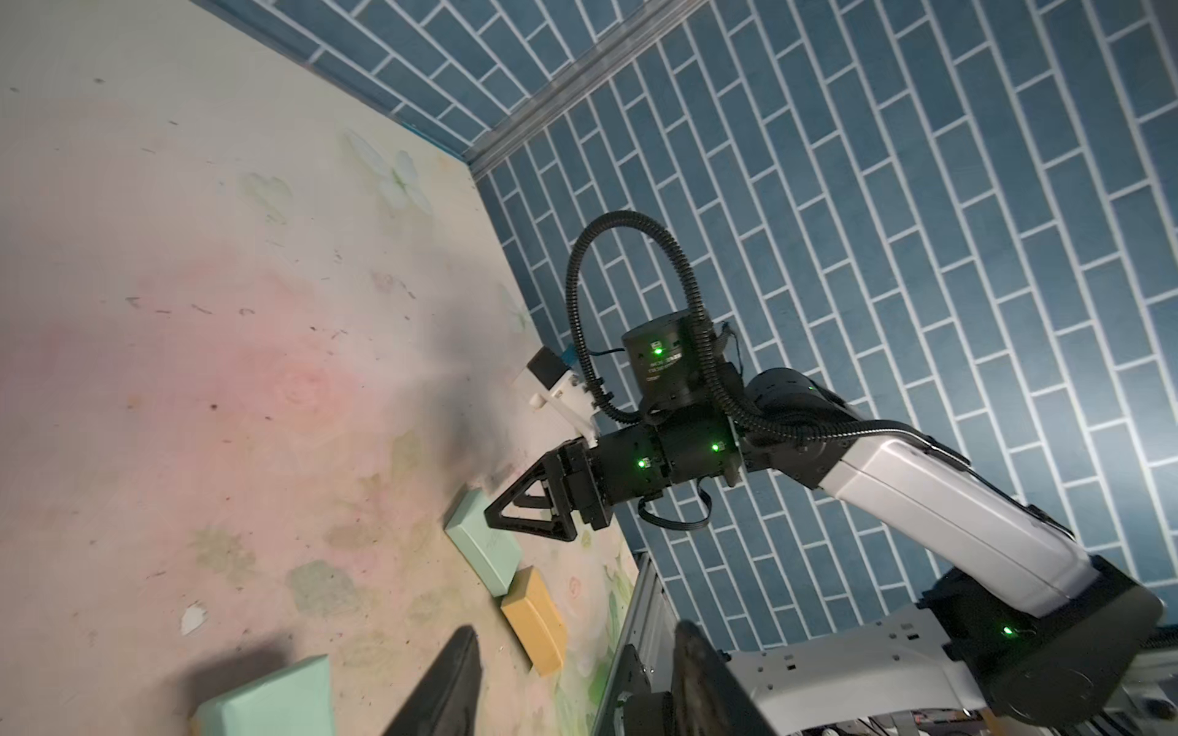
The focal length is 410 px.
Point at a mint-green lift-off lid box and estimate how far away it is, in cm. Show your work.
Pixel: (488, 548)
Opposite edges: (459, 505), (512, 577)
Size in the image = sqrt((512 - 459)^2 + (577 - 505)^2) = 89 px
Physical size ≈ 8.1 cm
Distance from the camera = focal length * physical size / size in the image = 410 * 8.1 / 89 = 37.3 cm
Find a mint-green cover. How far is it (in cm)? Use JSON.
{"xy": [284, 703], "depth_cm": 19.4}
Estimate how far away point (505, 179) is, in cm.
71.2
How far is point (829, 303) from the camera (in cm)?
59.5
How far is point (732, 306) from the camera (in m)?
0.64
